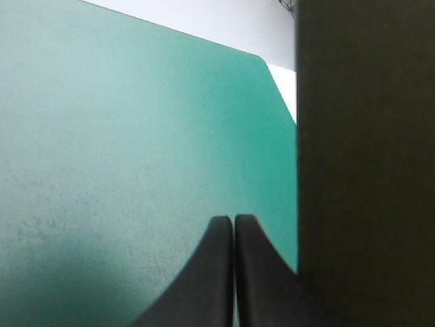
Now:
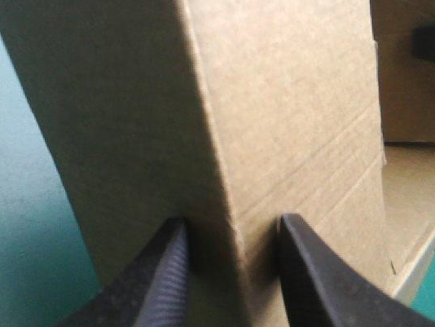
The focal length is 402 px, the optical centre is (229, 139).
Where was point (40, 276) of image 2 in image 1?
[9, 323]
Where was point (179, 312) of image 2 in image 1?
on the gripper
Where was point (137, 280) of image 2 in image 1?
on the gripper
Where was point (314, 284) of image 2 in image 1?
on the gripper
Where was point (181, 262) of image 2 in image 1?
on the gripper
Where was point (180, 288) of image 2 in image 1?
on the gripper
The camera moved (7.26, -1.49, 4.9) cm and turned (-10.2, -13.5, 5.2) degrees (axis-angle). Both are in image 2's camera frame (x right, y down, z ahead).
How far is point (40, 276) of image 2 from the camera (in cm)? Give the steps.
Match in image 1: (9, 323)
Lens distortion: small
Without the rotation = (9, 323) rotated by (10.2, 13.5, -5.2) degrees = (141, 243)
Disparity in x = 141 - 40 = 101 px
Pixels from centre = 141 - 229 = -88 px
Depth = (focal length * move right - pixels from centre * move ahead) / disparity = (402 * 7.26 - (-88) * 4.9) / 101 = (2918.52 - (-431.2)) / 101 = 3349.72 / 101 = 33.2 cm
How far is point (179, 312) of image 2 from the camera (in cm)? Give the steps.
Match in image 1: it moves with the camera, so can't triangulate
Estimated depth ~ 10.1 cm
